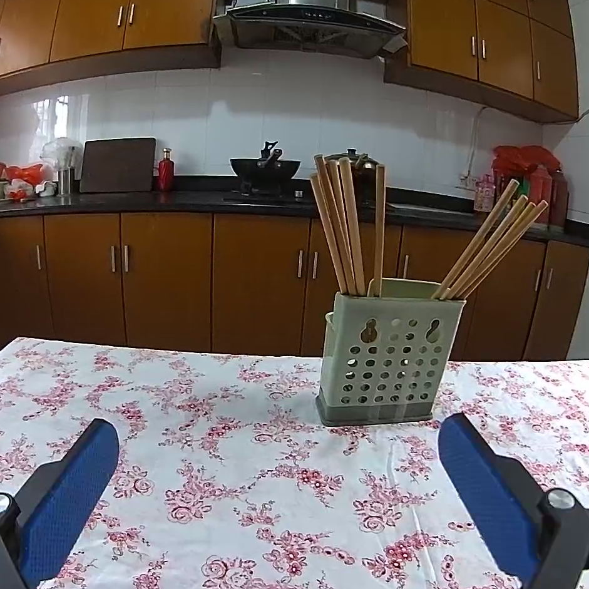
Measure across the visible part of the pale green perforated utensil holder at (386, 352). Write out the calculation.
True span: about 15.4 cm
Edges: (382, 423), (399, 279)
Span in the image = sqrt((399 - 382)^2 + (423 - 279)^2) = 145 px
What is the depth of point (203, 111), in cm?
181.3
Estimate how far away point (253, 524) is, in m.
0.256
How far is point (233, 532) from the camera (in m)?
0.248
